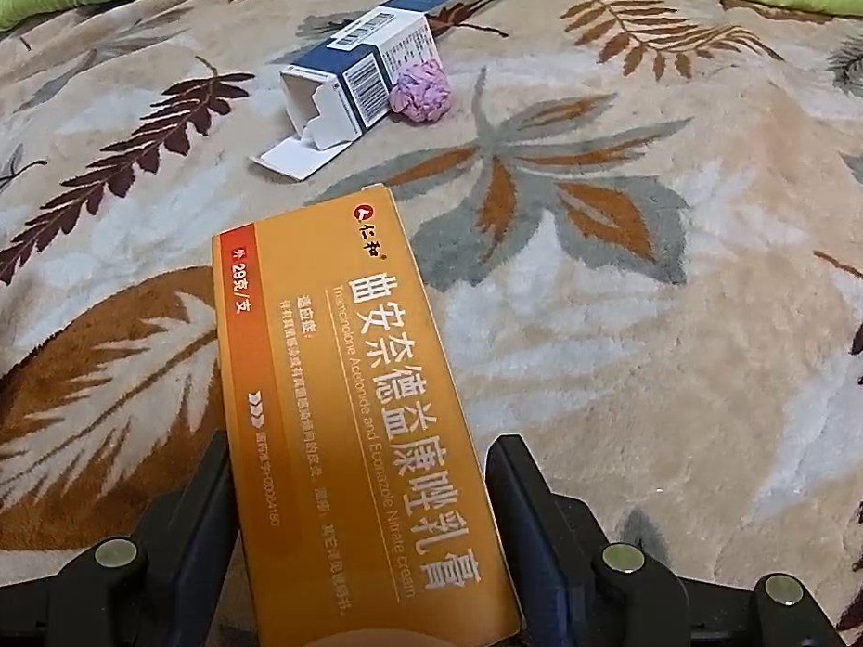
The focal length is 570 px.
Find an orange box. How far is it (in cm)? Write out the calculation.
Location: (362, 499)
Opposite edges: (233, 475), (461, 414)
Size in pixels = √((461 − 233)² + (475 − 414)²) = 236 px
Real size ≈ 4.4 cm
Distance = focal length × real size ÷ size in pixels = 570 × 4.4 ÷ 236 = 10.6 cm
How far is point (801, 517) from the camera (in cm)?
11.2
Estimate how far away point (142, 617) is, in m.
0.068
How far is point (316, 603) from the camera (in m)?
0.087
